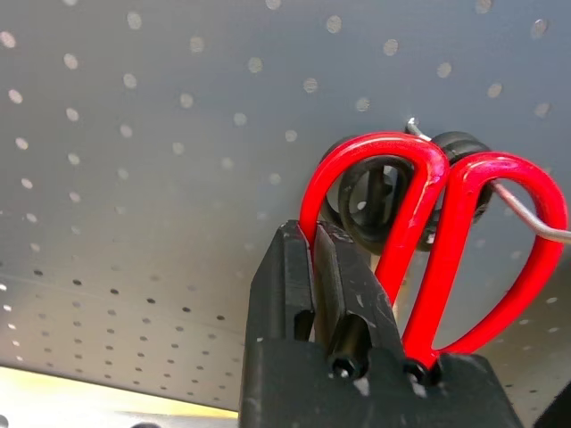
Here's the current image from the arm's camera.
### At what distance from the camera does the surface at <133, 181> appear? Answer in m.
0.173 m.

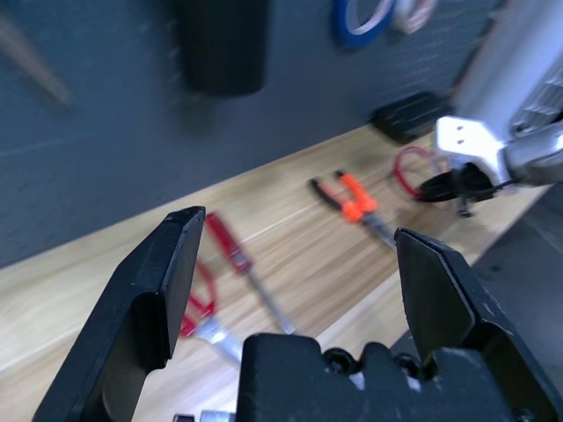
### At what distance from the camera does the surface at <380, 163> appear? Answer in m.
0.538 m.

